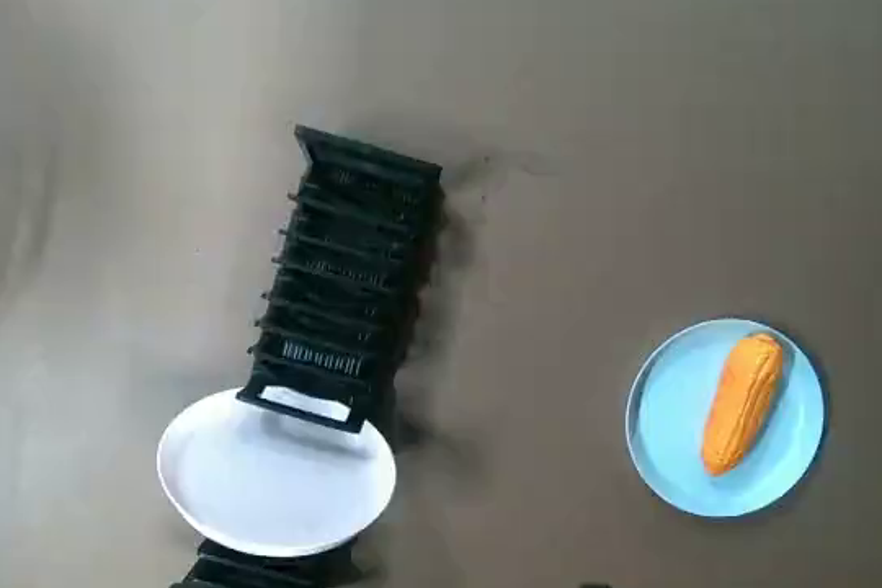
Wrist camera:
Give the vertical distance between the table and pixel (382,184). Its height is 3.0 centimetres.
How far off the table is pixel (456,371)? It's 0.0 centimetres up.
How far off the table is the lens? It's 58.3 centimetres up.
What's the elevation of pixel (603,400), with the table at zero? It's 0.0 centimetres up.
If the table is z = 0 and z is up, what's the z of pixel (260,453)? It's 6.1 centimetres up.
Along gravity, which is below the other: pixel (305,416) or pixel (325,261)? It's pixel (325,261).
